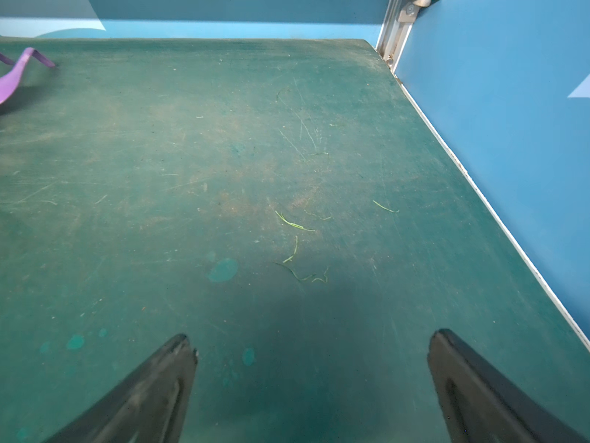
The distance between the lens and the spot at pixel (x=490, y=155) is twenty-five centimetres.
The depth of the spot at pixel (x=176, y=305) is seventeen centimetres.
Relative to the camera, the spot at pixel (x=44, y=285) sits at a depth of seventeen centimetres.
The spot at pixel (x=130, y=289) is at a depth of seventeen centimetres.
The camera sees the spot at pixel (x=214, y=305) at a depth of seventeen centimetres.
